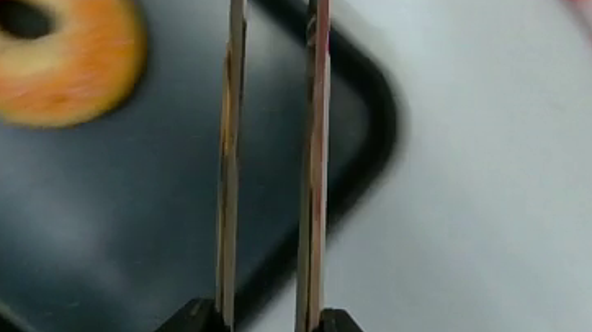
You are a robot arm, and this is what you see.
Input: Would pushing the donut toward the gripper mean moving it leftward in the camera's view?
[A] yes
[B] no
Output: [B] no
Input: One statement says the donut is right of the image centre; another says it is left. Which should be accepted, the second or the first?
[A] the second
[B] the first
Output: [A] the second
